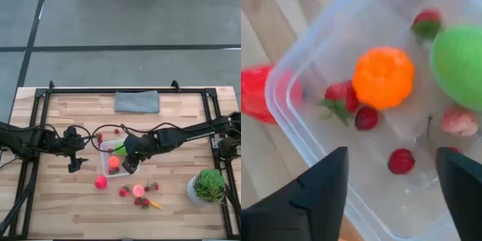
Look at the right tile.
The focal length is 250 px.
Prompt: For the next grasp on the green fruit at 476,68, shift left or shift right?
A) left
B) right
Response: B) right

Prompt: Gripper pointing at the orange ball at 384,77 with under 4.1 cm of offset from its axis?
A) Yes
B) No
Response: A) Yes

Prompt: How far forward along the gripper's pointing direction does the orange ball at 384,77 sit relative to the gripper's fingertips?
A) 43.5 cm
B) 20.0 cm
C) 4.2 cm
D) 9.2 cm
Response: D) 9.2 cm

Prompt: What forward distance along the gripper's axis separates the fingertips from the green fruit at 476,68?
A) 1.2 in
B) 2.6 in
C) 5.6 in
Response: B) 2.6 in

